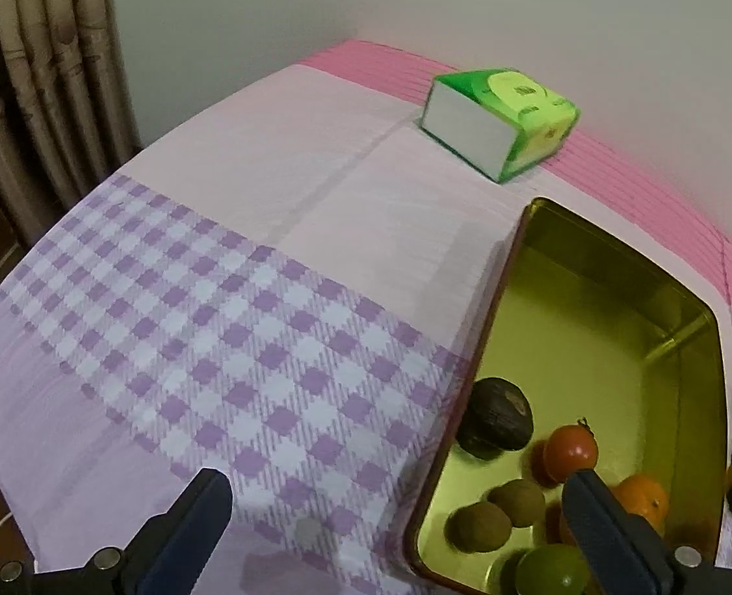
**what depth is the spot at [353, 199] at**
11.0 inches

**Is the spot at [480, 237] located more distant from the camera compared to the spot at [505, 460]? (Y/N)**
Y

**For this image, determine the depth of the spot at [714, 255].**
13.6 inches

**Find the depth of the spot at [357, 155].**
12.3 inches

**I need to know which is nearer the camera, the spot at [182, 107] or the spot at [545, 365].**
the spot at [545, 365]

